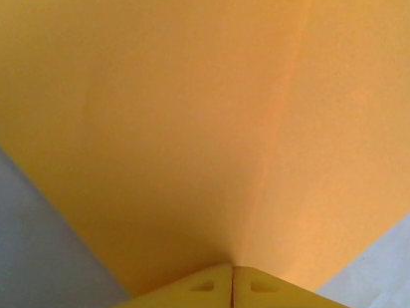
| distance from camera to the sheet at (216, 102) | 8.2 centimeters. |
| distance from camera to the surface at (148, 151) | 8.0 centimeters. |
| distance from camera to the surface at (227, 152) | 8.5 centimeters. |
